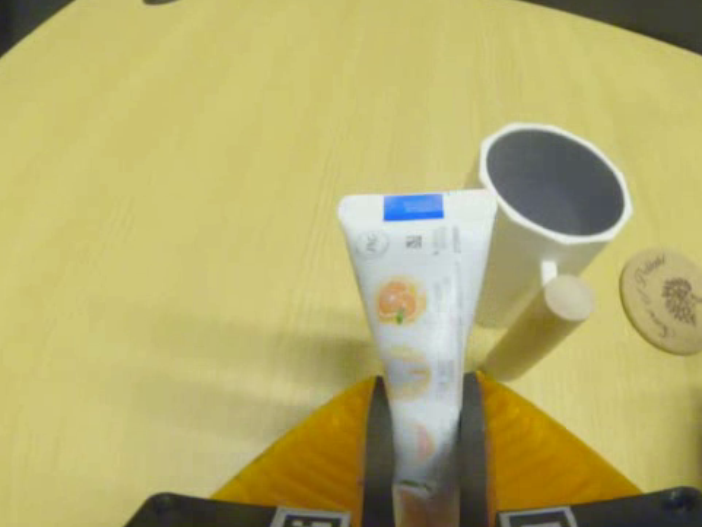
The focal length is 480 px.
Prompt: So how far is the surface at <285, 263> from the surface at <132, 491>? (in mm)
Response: Looks like 185 millimetres.

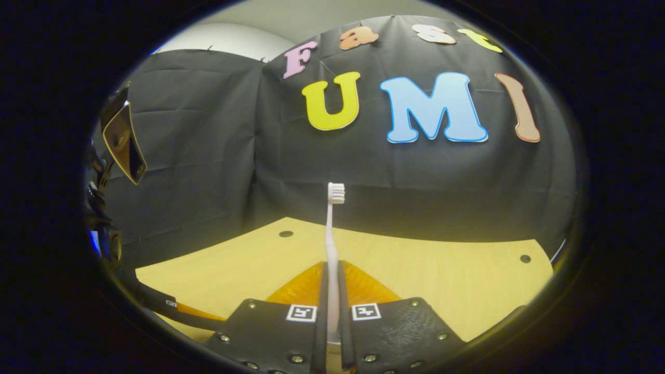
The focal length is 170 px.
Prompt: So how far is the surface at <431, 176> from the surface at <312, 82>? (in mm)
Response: Looks like 740 millimetres.

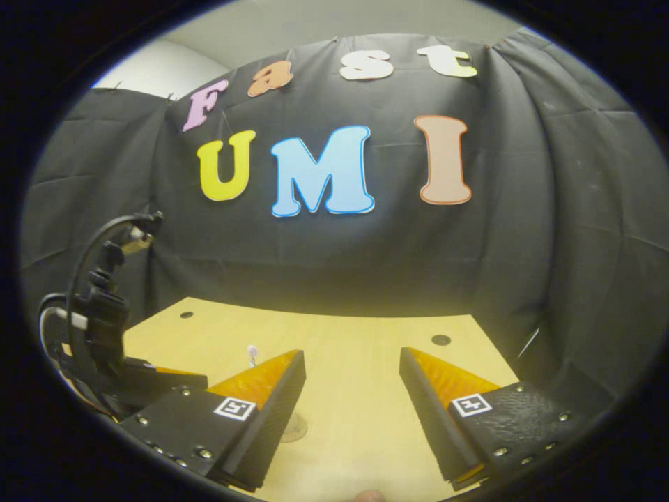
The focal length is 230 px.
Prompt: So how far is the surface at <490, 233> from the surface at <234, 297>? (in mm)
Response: Looks like 969 millimetres.

